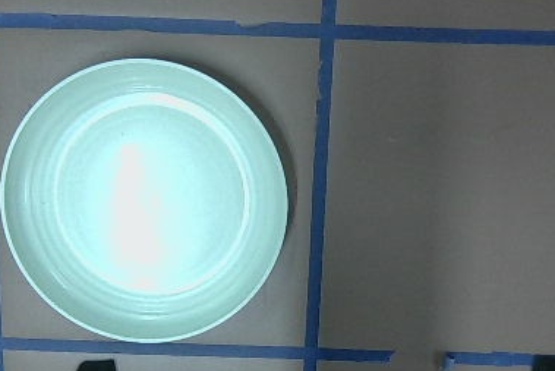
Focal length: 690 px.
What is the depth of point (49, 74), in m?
0.476
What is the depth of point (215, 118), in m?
0.470
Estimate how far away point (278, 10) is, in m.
0.468
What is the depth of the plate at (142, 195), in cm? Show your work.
Real size: about 19.7 cm
Edge pixels: (0, 200), (286, 200)
Size in the image = 286 - 0 = 286 px
Depth = focal length * real size / size in the image = 690 * 19.7 / 286 = 47.5 cm
